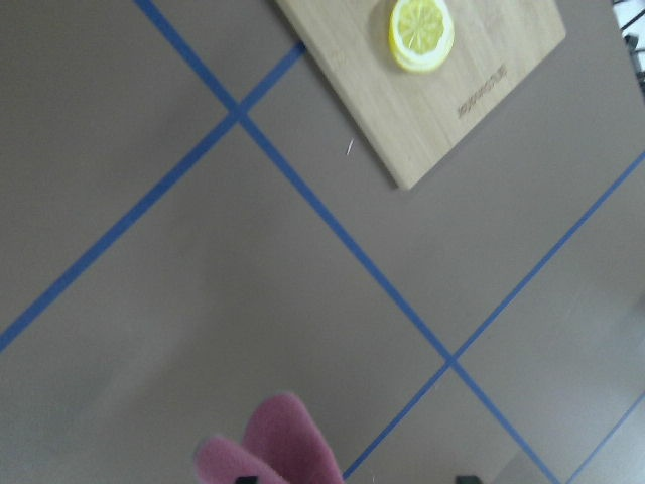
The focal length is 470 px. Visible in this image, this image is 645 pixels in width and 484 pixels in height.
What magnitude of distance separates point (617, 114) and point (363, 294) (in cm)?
39.4

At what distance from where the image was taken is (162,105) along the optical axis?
377 mm

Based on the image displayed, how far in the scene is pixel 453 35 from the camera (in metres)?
0.433

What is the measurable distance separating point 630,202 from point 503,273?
0.225 meters

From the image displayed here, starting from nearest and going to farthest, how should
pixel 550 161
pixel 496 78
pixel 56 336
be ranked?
pixel 56 336, pixel 496 78, pixel 550 161

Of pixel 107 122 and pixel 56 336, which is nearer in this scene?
pixel 107 122

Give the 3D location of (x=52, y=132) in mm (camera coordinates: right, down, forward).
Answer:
(-203, -85, 352)

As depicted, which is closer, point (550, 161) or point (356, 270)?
point (356, 270)

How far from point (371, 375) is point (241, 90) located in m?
0.342

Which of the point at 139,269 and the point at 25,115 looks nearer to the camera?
the point at 25,115

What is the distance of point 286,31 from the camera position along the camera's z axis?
398mm

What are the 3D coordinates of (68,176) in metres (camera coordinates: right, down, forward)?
(-0.199, -0.053, 0.365)

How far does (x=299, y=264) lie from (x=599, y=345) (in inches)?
20.25

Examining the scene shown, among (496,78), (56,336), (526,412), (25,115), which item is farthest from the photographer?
(526,412)

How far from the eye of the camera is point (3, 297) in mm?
371

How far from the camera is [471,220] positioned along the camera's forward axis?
53.6cm

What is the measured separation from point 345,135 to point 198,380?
27.7cm

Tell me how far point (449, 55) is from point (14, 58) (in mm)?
364

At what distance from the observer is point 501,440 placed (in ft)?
2.207

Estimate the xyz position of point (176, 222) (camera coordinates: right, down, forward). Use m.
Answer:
(-0.127, -0.019, 0.407)

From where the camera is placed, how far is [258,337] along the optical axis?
1.545 feet

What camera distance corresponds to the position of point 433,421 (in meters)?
0.606

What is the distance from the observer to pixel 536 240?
0.587 metres
